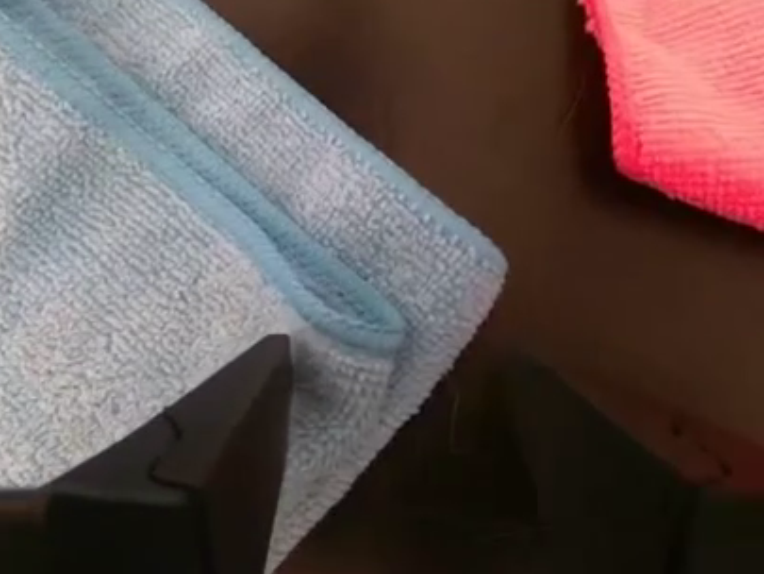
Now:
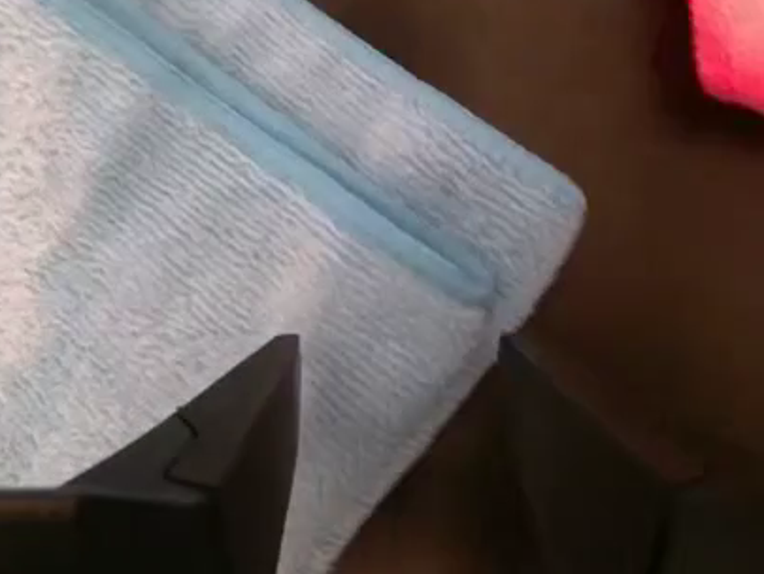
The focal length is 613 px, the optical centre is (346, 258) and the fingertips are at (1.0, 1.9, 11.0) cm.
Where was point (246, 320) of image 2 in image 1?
[167, 363]
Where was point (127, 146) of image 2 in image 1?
[53, 177]
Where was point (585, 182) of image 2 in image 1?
[506, 246]
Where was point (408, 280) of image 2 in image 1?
[331, 331]
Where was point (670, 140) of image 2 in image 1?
[584, 204]
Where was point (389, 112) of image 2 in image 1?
[326, 163]
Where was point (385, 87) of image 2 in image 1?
[324, 139]
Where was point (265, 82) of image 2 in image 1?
[206, 122]
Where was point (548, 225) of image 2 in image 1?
[470, 286]
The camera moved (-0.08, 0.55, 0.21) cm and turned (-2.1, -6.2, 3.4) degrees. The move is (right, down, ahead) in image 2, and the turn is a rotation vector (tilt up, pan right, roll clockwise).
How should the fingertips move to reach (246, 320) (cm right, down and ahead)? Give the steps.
Same point in image 1: (167, 363)
Lens distortion: small
Without the rotation = (167, 363) rotated by (2.1, 6.2, -3.4) degrees = (243, 346)
Disparity in y = 346 - 320 = 26 px
Pixels from centre = 346 - 258 = 88 px
Depth = (focal length × move down - pixels from centre × move ahead) / disparity = (613 × 0.55 - 88 × 0.21) / 26 = (337.15 - 18.48) / 26 = 318.67 / 26 = 12.3 cm
Right of the camera = (x - centre x) × depth / focal length = (246 - 346) × 12.3 / 613 = -2.0 cm
Down from the camera = (y - centre y) × depth / focal length = (320 - 258) × 12.3 / 613 = 1.2 cm
Offset = (right, down, depth) - fingertips = (-2.0, 1.2, 12.3) - (1.0, 1.9, 11.0) = (-3.0, -0.7, 1.3) cm
Is that point where the fingertips would close? maybe
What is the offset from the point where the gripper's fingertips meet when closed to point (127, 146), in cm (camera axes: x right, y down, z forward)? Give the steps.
Same point in image 1: (53, 177)
Lens distortion: small
Without the rotation = (53, 177) rotated by (2.1, 6.2, -3.4) degrees = (125, 173)
Disparity in y = 173 - 146 = 27 px
Pixels from centre = 173 - 258 = -85 px
Depth = (focal length × move down - pixels from centre × move ahead) / disparity = (613 × 0.55 - (-85) × 0.21) / 27 = (337.15 - (-17.85)) / 27 = 355 / 27 = 13.1 cm
Right of the camera = (x - centre x) × depth / focal length = (127 - 346) × 13.1 / 613 = -4.7 cm
Down from the camera = (y - centre y) × depth / focal length = (146 - 258) × 13.1 / 613 = -2.4 cm
Offset = (right, down, depth) - fingertips = (-4.7, -2.4, 13.1) - (1.0, 1.9, 11.0) = (-5.7, -4.3, 2.1) cm
Is that point where the fingertips would close? no
